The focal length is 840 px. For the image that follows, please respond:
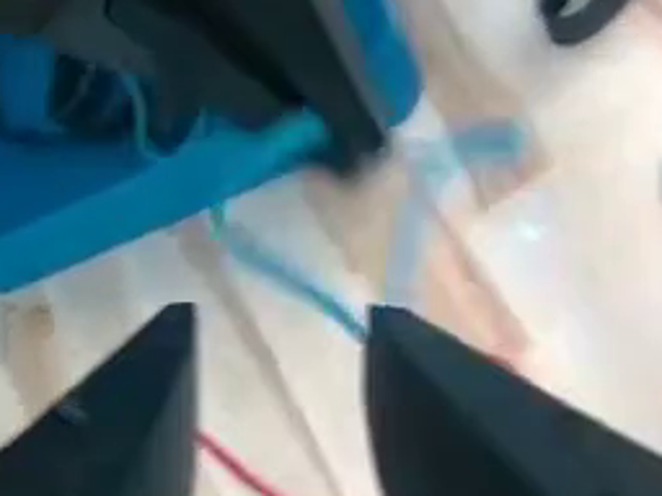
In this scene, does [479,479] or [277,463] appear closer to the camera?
[479,479]

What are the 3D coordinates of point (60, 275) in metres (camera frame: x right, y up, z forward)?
(-0.128, -0.013, 0.385)

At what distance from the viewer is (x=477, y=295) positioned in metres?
0.309

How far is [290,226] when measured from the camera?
34.3 centimetres

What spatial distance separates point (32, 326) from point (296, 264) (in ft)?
0.458

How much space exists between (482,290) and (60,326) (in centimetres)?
19.3

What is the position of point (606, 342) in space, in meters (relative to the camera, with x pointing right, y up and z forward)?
(0.088, -0.030, 0.290)

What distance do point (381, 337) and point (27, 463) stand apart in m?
0.048

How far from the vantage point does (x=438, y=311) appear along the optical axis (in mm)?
314

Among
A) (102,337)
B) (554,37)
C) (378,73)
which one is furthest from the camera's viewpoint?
(102,337)

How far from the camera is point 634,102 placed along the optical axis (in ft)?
0.986

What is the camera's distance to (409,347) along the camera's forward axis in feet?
0.310

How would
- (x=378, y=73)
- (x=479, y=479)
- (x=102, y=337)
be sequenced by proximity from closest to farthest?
(x=479, y=479), (x=378, y=73), (x=102, y=337)

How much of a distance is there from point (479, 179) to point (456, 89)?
37mm

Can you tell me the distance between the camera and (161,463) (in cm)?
7.2

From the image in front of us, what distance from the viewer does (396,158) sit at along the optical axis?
1.086 feet

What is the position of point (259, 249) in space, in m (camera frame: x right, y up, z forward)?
(-0.030, 0.000, 0.347)

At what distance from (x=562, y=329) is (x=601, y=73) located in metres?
0.091

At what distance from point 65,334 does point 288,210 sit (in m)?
0.123

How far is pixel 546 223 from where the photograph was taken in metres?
0.304

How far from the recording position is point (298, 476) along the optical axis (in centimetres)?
32.3

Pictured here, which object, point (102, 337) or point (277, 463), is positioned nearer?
point (277, 463)

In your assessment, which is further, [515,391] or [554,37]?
[554,37]
